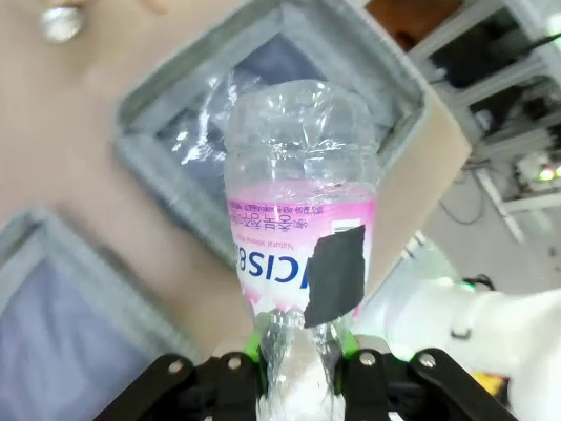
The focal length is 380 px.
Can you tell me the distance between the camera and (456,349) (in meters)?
0.453

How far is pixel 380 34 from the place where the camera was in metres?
0.391

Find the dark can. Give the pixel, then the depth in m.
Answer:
(60, 25), 0.326 m

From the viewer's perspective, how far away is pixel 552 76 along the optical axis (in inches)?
41.07

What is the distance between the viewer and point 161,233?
0.369 m

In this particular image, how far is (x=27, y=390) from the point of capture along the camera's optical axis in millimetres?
294

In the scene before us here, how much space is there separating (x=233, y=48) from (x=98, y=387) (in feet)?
1.280

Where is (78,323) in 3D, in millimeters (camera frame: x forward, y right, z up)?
(325, -197, -110)

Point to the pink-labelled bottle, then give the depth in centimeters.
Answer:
(300, 224), 10.2 centimeters

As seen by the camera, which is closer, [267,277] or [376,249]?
[267,277]

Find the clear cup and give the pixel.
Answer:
(202,118)

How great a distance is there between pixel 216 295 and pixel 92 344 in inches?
5.42

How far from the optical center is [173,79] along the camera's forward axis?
1.159 ft

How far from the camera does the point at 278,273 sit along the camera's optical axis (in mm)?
107

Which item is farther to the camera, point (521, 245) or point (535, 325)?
point (521, 245)

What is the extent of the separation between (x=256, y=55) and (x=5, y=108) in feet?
0.961

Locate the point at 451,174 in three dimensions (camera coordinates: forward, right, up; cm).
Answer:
(50.9, 24.4, 5.2)

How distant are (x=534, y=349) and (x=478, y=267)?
4.741ft

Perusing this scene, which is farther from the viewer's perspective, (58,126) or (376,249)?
(376,249)

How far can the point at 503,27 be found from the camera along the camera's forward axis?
144.4cm
